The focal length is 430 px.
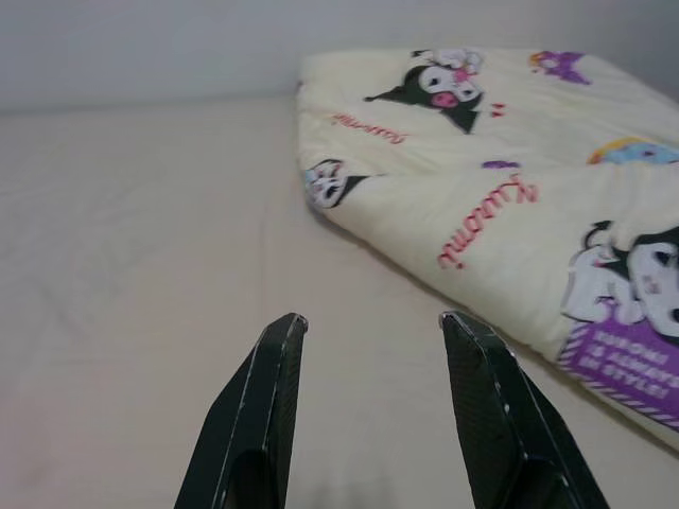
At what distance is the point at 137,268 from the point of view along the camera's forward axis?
58.8 cm

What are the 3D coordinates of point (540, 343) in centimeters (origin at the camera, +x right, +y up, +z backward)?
(20.1, -8.8, -43.9)

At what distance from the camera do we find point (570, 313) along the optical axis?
1.383 ft

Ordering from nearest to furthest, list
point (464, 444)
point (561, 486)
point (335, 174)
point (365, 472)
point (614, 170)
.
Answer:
1. point (561, 486)
2. point (464, 444)
3. point (365, 472)
4. point (614, 170)
5. point (335, 174)

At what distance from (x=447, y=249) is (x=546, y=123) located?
0.390 meters

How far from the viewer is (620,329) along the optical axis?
0.401m

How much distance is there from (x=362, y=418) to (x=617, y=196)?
15.11 inches

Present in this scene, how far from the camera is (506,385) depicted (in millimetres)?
79

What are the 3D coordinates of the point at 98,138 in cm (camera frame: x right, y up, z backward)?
(-47.2, 22.8, -83.7)

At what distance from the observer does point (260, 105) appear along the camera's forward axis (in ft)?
2.951

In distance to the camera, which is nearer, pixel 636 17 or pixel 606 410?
pixel 606 410

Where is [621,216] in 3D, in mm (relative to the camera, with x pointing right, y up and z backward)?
(308, 43, -478)

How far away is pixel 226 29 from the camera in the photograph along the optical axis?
2.767 feet

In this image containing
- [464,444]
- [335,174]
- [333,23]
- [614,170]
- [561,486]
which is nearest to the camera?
[561,486]

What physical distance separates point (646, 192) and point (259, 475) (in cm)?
57.7

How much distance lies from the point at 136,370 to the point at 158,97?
2.150 ft

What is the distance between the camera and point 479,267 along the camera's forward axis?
478mm

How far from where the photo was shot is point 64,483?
0.403 metres

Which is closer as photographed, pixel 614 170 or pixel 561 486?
pixel 561 486

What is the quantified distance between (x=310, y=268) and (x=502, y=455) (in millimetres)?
513

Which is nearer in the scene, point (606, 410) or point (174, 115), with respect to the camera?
point (606, 410)

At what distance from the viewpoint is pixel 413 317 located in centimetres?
52.3

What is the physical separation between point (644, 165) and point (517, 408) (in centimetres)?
59.3
